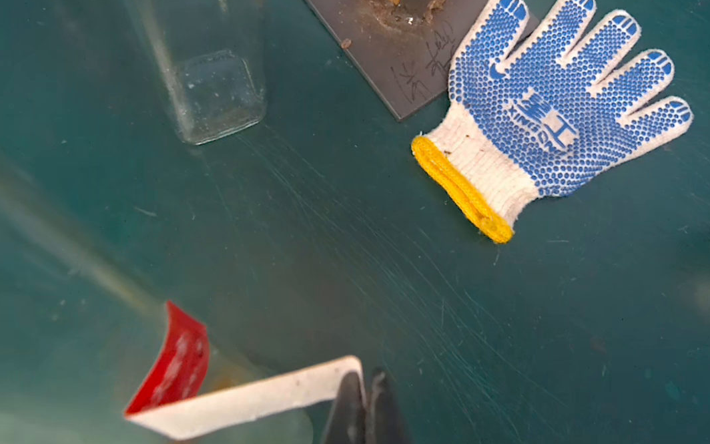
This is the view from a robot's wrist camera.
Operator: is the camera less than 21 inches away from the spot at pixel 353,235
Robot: Yep
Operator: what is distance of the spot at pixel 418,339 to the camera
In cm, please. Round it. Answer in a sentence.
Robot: The distance between the lens and the spot at pixel 418,339 is 25 centimeters.
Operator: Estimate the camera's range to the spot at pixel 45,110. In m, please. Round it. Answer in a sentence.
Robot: Relative to the camera, the spot at pixel 45,110 sits at a depth of 0.25 meters.
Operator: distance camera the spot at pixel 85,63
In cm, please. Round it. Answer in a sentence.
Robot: The distance from the camera to the spot at pixel 85,63 is 26 centimeters.
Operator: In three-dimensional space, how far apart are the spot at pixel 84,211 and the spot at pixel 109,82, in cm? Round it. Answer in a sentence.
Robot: Measured in 3D, the distance from the spot at pixel 84,211 to the spot at pixel 109,82 is 8 centimeters.
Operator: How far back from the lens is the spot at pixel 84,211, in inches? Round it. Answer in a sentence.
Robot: The depth of the spot at pixel 84,211 is 9 inches.
